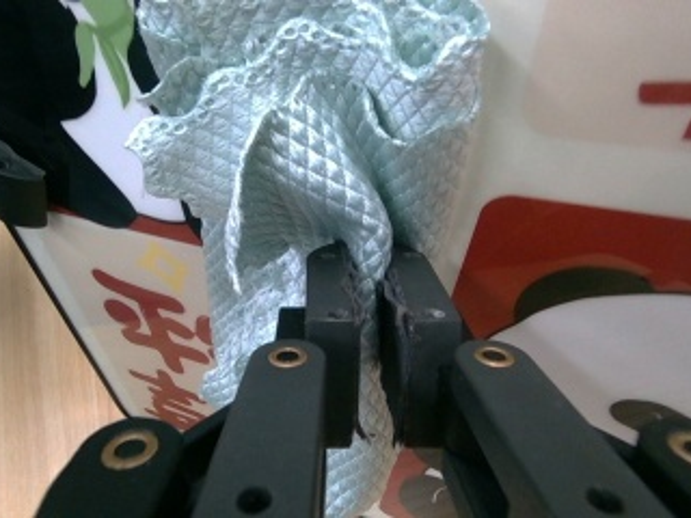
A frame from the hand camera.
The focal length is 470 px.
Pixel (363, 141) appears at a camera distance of 8.4 centimeters.
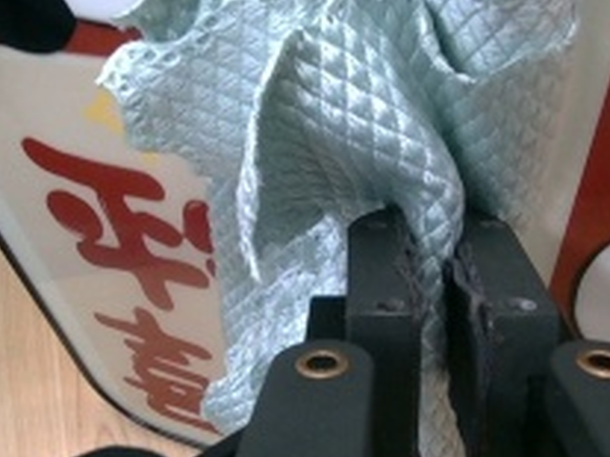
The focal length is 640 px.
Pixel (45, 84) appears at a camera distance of 13.8 centimeters.
